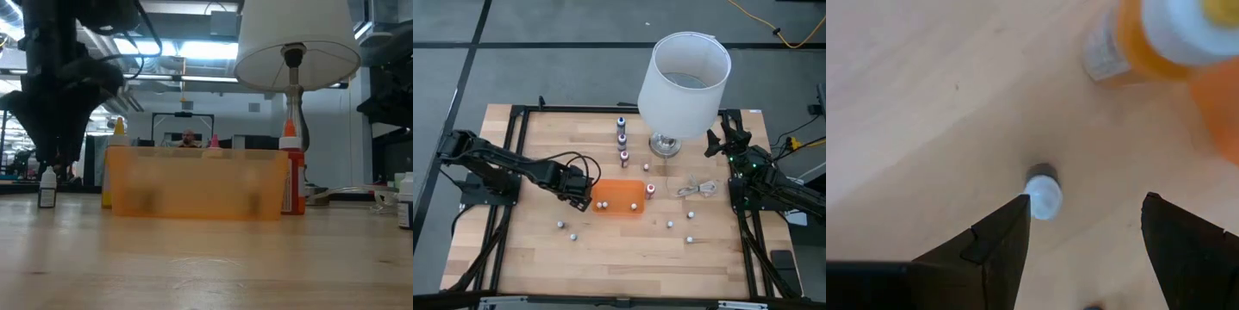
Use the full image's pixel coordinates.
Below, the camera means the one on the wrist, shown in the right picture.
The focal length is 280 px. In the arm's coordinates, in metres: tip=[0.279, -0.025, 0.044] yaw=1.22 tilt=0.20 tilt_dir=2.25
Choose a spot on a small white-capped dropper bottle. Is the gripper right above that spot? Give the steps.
Small white-capped dropper bottle: at (1043, 193)
Spot straight below the gripper: (1060, 175)
Gap right in the picture ≈ -0.012 m
Gap up in the picture ≈ -0.002 m
Picture right, in the arm's axes = (cos(yaw), sin(yaw)) = (cos(1.22), sin(1.22)) = (0.344, 0.939)
Picture up, in the arm's axes = (-sin(yaw), cos(yaw)) = (-0.939, 0.344)
Move = gap right × picture right + gap up × picture up = -0.012 × (0.344, 0.939) + (-0.002) × (-0.939, 0.344) = (-0.002, -0.012) m
Goal = tip + move = (0.279, -0.025) + (-0.002, -0.012) = (0.277, -0.037) m
Distance to move = √((-0.002)² + (-0.012)²) = 0.012 m
Lined up (within 0.02 m)? 0.012 < 0.02, so yes
